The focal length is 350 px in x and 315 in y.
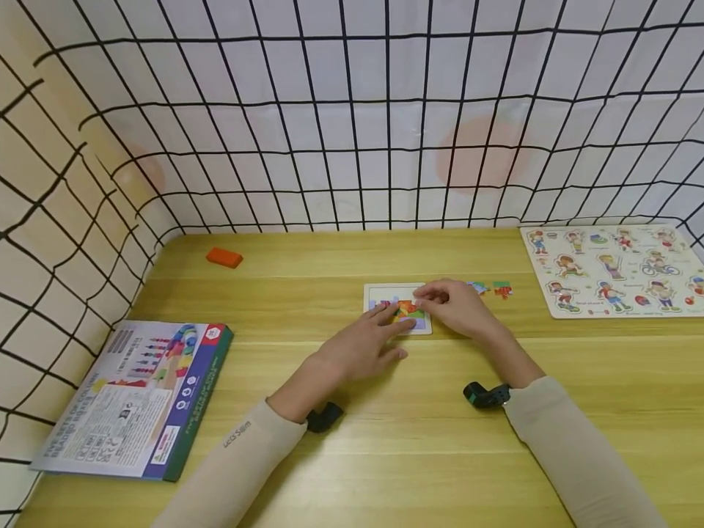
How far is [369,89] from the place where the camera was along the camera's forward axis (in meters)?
0.489

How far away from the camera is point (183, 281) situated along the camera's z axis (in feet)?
2.134

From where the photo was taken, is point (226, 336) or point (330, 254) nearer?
point (226, 336)

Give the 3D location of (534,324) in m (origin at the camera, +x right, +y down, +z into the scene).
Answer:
(0.289, 0.107, 0.540)

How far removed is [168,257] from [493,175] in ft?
2.019

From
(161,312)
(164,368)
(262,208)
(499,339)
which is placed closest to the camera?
(499,339)

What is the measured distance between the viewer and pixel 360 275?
2.094ft

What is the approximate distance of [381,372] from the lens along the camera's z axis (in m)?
0.481

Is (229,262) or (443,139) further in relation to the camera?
(229,262)

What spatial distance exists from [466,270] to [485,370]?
20.2 centimetres

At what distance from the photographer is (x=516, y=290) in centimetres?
58.7

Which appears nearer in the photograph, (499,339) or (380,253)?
(499,339)

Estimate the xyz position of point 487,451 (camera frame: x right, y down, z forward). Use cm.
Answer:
(17.0, 25.9, 42.8)

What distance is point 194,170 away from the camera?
2.048 feet

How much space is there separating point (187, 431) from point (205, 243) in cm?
38.1

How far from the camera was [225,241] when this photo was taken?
71.6cm

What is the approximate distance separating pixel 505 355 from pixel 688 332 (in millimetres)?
328

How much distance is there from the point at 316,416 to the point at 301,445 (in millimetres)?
41

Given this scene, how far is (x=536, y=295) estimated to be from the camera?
57.6 cm

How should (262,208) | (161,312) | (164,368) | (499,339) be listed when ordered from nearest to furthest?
(499,339), (164,368), (161,312), (262,208)

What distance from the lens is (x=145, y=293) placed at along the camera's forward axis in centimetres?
64.2

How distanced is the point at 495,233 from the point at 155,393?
0.626 m

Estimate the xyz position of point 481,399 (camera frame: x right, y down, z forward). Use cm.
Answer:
(17.0, 19.7, 44.9)
